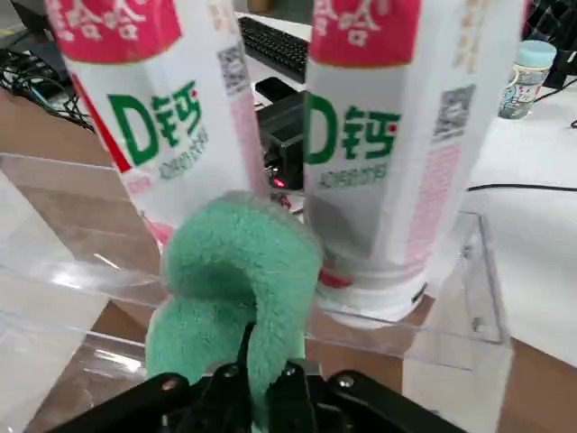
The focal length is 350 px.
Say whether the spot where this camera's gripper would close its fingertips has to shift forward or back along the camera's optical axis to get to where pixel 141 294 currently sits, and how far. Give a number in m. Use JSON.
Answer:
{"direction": "forward", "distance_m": 0.046}

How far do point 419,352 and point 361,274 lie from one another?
0.057 metres

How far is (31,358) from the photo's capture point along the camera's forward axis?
317mm

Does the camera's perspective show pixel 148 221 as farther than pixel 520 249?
No

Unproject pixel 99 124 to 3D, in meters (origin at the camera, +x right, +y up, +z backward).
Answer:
(-0.065, 0.032, -0.119)

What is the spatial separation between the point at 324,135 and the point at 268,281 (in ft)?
0.169

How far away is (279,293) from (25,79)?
36.90 inches

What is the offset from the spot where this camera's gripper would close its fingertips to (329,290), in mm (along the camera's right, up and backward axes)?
(27, 21, -9)

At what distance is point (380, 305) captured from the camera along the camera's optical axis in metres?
0.157

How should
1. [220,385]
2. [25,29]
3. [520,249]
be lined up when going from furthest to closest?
1. [25,29]
2. [520,249]
3. [220,385]

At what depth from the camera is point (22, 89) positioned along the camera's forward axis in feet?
2.507

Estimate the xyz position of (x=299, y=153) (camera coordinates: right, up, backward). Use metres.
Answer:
(0.016, 0.100, -0.545)

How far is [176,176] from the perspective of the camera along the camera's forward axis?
0.420 feet

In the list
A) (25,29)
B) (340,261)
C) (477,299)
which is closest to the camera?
(340,261)

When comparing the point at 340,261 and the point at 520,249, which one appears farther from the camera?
the point at 520,249

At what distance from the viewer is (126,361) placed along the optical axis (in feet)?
1.197

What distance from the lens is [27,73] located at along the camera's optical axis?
2.564 feet

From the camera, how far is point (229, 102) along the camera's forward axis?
0.121 metres

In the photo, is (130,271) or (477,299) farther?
(130,271)

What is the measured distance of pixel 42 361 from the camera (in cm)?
33.0

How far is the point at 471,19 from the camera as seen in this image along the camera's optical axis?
0.256 ft

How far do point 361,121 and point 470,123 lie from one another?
0.102 feet

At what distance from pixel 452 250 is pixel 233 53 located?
165 millimetres

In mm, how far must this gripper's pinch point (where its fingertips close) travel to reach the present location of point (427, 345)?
74

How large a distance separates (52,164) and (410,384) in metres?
0.341

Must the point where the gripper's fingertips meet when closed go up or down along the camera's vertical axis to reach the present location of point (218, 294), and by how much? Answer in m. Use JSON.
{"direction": "up", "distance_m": 0.024}

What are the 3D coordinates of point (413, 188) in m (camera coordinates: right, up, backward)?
(0.039, 0.009, -0.109)
